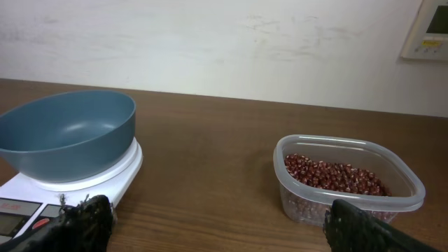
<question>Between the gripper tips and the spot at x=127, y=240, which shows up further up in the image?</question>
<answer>The gripper tips.</answer>
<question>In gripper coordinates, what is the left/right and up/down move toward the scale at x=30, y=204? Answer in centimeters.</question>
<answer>Left: 23.0 centimetres and down: 12.6 centimetres.</answer>
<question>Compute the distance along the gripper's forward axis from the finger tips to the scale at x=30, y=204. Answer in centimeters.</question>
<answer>13.3 centimetres.</answer>
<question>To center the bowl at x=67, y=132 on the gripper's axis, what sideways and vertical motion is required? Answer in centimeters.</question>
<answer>Left: 24.7 centimetres and down: 8.8 centimetres.</answer>
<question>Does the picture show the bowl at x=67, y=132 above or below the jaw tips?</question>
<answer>Above.</answer>
